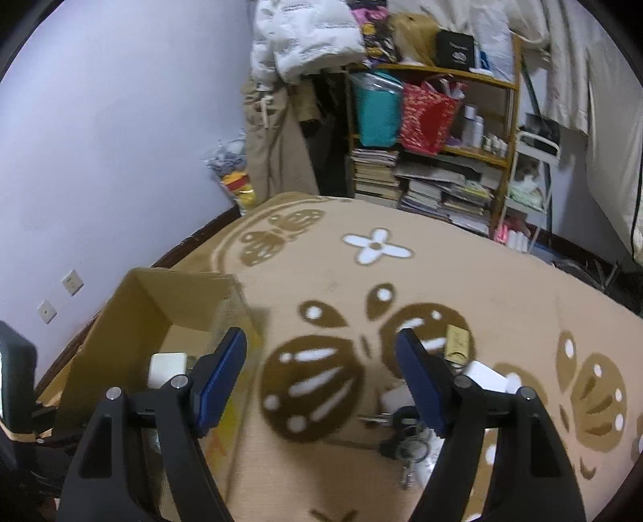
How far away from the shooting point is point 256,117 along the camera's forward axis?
0.876 metres

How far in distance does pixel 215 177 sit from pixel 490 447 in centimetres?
134.8

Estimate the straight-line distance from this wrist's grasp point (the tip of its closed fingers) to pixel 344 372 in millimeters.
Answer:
132

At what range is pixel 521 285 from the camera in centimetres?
28.6

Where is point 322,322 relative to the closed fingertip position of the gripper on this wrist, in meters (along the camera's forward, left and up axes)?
(0.153, -0.001, -0.028)

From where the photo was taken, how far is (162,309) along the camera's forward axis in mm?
264

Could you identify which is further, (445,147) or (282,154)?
(282,154)

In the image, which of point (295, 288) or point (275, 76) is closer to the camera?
point (295, 288)

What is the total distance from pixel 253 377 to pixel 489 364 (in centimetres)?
26.1

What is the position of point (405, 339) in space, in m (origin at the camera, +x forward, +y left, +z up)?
(0.099, -0.036, -0.031)

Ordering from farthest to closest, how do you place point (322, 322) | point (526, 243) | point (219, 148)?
point (219, 148) > point (526, 243) > point (322, 322)

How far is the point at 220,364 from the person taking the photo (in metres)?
0.081

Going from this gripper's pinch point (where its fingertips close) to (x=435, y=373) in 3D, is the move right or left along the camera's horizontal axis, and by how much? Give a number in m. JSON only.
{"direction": "right", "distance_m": 0.040}

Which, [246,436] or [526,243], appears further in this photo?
[526,243]

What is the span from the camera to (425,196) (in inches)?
38.39

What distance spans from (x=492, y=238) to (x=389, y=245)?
31.80 inches

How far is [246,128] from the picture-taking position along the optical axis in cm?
95.9

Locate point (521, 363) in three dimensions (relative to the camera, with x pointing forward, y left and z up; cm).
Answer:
(20.3, -23.5, -11.3)

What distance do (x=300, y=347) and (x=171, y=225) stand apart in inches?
41.79

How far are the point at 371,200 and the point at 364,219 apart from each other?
2.367ft

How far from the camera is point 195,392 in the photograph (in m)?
0.066

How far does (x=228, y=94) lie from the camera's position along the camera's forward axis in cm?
95.6

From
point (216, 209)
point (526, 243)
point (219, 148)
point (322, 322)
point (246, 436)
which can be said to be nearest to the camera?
point (246, 436)

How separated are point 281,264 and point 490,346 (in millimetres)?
307

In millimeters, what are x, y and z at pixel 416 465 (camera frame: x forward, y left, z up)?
(149, -82, -169)

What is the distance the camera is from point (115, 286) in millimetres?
841

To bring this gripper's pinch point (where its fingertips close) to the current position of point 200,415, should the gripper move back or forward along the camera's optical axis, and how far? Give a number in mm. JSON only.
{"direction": "back", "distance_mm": 70}
